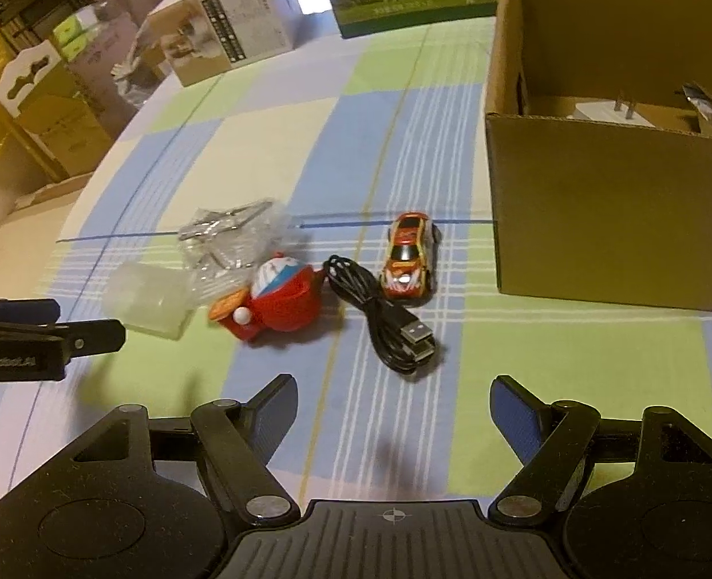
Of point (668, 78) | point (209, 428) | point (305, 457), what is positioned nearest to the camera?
point (209, 428)

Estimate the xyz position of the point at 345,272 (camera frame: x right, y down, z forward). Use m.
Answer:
(-0.006, -0.010, 0.261)

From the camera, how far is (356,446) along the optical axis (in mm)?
217

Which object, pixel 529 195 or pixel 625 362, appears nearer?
pixel 529 195

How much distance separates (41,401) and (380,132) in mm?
395

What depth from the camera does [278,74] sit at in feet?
1.57

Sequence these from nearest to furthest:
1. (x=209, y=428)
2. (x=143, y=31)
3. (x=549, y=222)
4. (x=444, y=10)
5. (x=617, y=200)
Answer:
1. (x=209, y=428)
2. (x=617, y=200)
3. (x=549, y=222)
4. (x=444, y=10)
5. (x=143, y=31)

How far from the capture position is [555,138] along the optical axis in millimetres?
136

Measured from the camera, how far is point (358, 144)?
354 mm

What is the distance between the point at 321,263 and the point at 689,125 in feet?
1.07

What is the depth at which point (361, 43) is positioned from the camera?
1.529 feet

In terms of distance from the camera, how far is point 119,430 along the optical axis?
0.08m

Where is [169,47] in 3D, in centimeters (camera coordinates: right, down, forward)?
(-26.6, -33.1, 48.6)

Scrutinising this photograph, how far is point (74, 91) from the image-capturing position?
0.88 meters

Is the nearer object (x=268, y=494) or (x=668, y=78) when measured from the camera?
(x=268, y=494)

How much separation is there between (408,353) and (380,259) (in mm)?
83

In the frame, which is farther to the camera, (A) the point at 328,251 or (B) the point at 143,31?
(B) the point at 143,31

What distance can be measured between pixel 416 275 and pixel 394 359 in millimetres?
53

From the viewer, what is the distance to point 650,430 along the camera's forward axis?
0.226 feet

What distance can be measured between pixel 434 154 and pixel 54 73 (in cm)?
131.6

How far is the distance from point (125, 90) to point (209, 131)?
30.12 inches

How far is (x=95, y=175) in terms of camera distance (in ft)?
1.62

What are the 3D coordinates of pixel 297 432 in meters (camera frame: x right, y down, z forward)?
(-0.034, 0.080, 0.232)
